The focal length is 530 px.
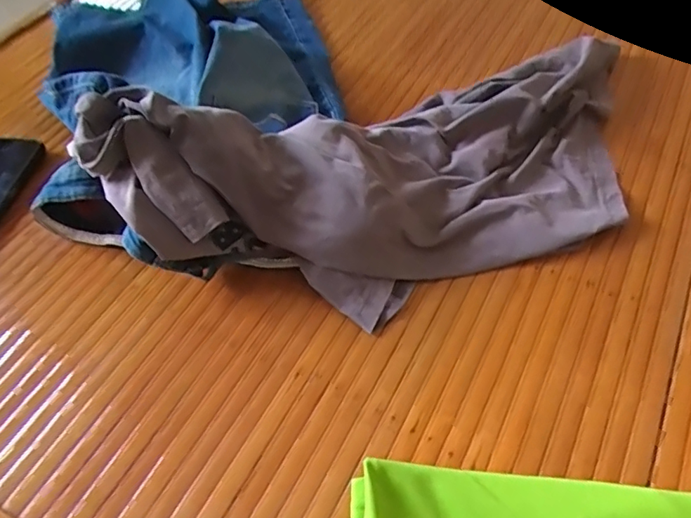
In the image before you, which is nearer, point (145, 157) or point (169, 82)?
point (145, 157)

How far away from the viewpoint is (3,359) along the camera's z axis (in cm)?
45.9

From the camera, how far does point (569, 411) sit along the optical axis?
1.313 feet

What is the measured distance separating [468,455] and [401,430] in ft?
0.17

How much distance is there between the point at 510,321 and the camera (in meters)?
0.45

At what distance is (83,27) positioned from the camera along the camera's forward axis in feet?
2.13

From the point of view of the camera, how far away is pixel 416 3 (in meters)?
0.74

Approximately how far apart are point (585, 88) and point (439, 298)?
13.29 inches

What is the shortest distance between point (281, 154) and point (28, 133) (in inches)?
13.03

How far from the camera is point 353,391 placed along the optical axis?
1.386 feet

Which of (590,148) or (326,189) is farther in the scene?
(590,148)

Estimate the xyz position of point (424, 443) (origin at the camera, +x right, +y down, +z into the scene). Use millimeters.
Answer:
(59, 137, 394)

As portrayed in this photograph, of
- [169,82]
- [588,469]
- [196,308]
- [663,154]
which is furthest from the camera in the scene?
[169,82]

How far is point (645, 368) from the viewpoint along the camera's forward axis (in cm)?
41.5

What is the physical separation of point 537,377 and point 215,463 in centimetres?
25.6

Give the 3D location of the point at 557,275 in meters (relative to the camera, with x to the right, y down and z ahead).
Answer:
(0.187, 0.015, 0.470)

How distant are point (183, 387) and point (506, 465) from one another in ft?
0.84

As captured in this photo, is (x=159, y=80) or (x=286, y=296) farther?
(x=159, y=80)

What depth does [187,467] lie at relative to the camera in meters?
0.40

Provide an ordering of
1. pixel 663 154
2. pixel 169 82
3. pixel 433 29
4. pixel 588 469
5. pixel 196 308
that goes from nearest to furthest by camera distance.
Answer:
pixel 588 469
pixel 196 308
pixel 663 154
pixel 169 82
pixel 433 29

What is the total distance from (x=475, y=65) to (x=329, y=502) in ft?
1.75

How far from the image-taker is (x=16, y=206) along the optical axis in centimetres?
55.1

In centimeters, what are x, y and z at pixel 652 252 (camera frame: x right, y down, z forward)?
(27.7, -0.6, 47.9)
